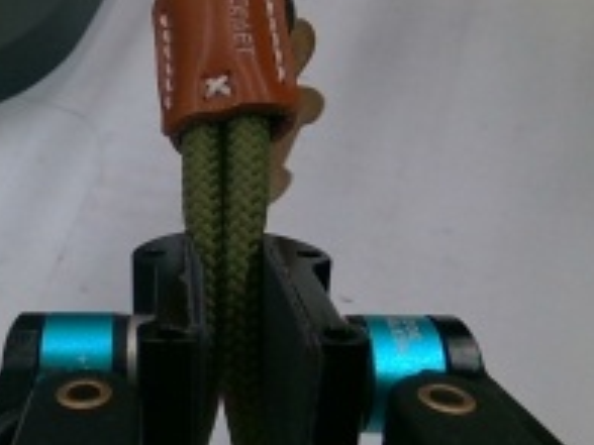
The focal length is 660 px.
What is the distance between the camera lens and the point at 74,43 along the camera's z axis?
0.982 feet

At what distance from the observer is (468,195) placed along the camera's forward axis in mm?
291

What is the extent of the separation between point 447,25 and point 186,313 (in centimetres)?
30.0

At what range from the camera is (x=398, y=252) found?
27.1 cm

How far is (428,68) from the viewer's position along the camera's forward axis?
32.7cm

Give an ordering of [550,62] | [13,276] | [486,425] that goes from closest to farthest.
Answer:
1. [486,425]
2. [13,276]
3. [550,62]

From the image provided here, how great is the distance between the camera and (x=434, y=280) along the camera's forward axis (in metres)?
0.267

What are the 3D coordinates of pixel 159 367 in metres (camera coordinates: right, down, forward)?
(-0.015, 0.016, 0.070)

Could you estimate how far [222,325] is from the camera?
9.1cm

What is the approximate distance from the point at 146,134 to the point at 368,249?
105mm

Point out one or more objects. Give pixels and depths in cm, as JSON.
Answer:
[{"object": "leather cap", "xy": [225, 40], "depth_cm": 9.5}]

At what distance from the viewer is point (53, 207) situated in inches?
10.06

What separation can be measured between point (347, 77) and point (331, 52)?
0.64 inches

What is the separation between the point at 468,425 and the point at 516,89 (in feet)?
0.936

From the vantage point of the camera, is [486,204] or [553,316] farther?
[486,204]

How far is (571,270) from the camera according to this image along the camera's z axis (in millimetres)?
279

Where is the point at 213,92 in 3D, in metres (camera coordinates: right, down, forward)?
(-0.012, -0.018, 0.092)

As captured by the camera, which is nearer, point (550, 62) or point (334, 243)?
point (334, 243)
